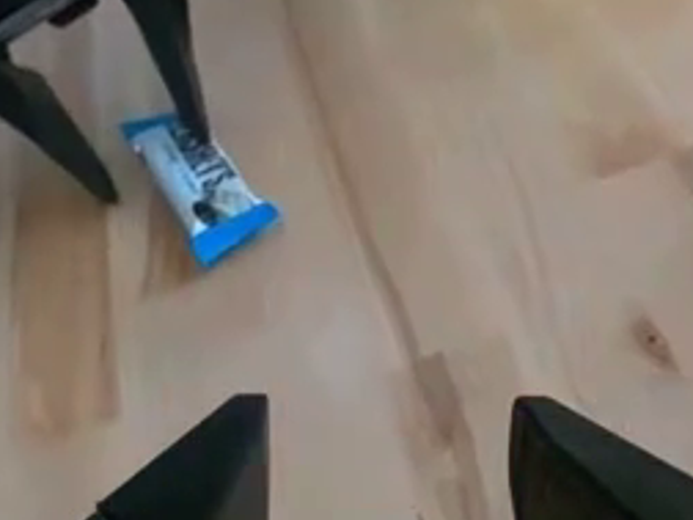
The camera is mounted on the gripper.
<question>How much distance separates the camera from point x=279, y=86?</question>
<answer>39.2cm.</answer>
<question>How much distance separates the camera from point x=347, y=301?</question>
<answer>31.1cm.</answer>
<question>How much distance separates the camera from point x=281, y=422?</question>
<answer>28.7cm.</answer>
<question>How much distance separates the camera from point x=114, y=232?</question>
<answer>36.3cm.</answer>
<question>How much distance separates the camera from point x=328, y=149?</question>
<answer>35.9cm.</answer>
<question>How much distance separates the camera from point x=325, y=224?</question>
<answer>33.5cm.</answer>
